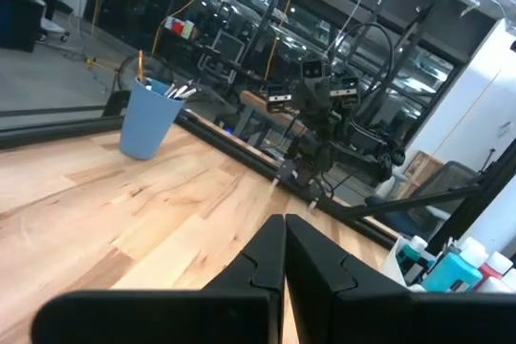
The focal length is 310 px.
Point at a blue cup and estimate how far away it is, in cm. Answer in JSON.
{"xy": [154, 109], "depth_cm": 48.2}
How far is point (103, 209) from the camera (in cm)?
37.5
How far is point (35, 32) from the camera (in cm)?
302.0
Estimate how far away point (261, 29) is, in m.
4.372
